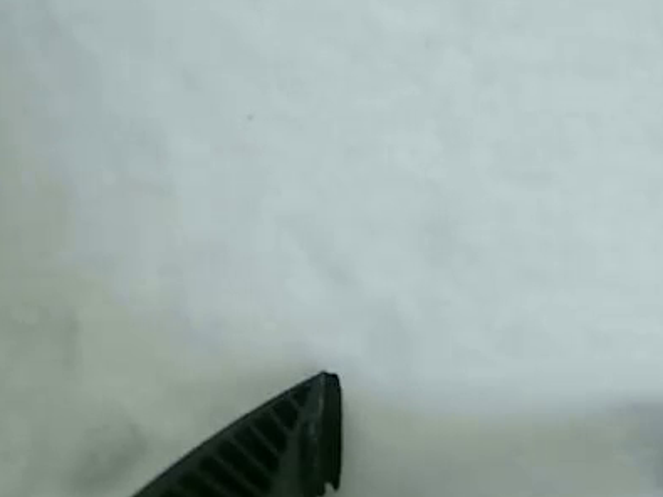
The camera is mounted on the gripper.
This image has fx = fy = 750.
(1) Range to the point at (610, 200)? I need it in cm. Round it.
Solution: 11 centimeters
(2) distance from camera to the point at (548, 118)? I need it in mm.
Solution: 115 millimeters
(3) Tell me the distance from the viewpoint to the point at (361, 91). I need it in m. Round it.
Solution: 0.12 meters
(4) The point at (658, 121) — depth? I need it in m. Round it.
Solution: 0.11 meters
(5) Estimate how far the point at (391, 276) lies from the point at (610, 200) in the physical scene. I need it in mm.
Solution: 36 millimeters
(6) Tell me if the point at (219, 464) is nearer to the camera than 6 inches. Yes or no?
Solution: Yes
